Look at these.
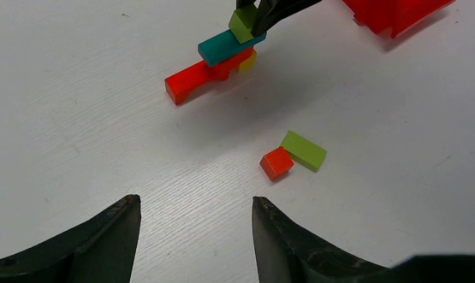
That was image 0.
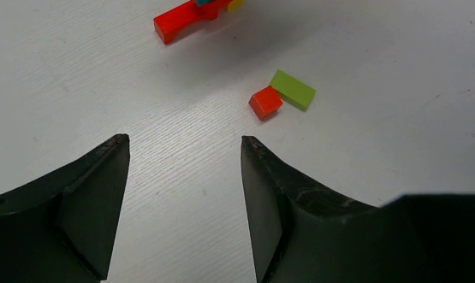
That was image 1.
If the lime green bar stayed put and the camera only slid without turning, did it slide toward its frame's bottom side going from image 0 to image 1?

yes

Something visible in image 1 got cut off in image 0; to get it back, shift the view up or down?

down

